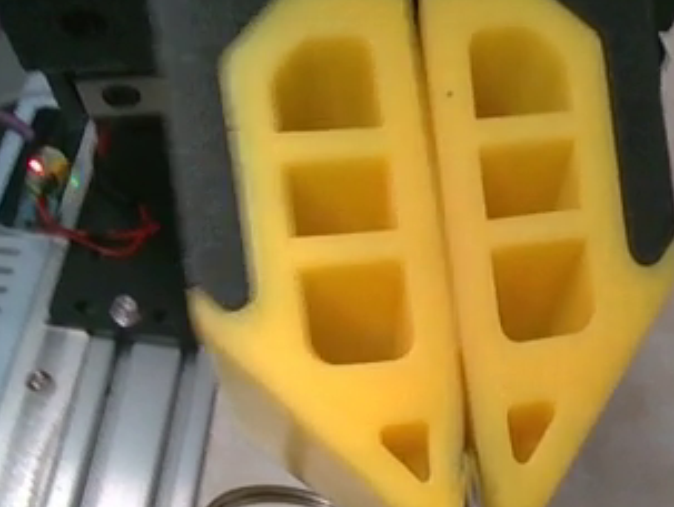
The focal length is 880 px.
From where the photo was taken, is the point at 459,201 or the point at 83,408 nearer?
the point at 459,201

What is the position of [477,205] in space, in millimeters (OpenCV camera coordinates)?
(14, -5, 89)

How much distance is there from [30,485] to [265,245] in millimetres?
332

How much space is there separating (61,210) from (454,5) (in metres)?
0.397

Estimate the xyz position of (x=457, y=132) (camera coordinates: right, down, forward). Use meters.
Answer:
(0.013, -0.013, 0.090)

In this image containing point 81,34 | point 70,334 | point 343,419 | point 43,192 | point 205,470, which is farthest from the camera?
point 43,192

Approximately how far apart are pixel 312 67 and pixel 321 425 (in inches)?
1.46

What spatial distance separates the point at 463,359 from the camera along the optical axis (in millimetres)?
88

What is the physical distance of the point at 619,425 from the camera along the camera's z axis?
1.404ft

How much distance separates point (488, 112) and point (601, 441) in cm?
35.8

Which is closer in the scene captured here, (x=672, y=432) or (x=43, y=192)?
(x=672, y=432)

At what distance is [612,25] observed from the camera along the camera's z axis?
9.4 centimetres

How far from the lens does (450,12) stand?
0.093 m

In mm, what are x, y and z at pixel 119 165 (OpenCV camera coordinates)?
(-102, -41, 439)

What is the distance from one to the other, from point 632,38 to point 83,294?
37.2 centimetres

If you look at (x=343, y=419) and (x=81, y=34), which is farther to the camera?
(x=81, y=34)

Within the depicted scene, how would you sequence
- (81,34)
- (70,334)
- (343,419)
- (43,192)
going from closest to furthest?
(343,419) < (81,34) < (70,334) < (43,192)

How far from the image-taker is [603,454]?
0.418 metres

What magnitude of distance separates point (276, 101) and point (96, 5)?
0.139 ft

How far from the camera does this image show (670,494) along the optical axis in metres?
0.408

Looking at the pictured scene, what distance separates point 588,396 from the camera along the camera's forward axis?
87mm

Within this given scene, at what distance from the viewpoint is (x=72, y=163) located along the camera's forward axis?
18.97 inches

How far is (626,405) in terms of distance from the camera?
1.428ft
